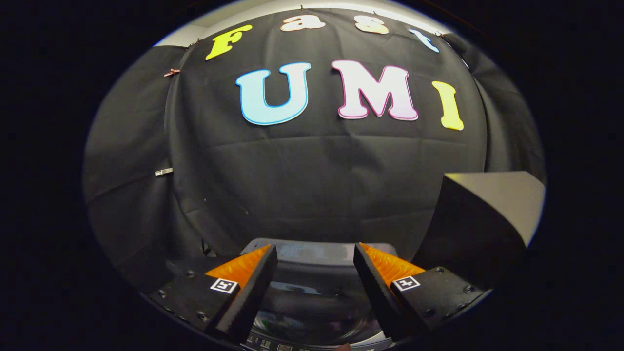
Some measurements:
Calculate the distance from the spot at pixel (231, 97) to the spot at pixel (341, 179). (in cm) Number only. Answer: 62.5
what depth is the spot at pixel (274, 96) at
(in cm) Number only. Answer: 53.5
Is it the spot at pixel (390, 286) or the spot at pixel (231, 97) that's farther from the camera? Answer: spot at pixel (231, 97)
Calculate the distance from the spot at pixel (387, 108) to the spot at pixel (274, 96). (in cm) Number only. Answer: 45.7
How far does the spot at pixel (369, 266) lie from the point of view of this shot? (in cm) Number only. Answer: 10.2
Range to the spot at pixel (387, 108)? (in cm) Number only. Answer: 53.5
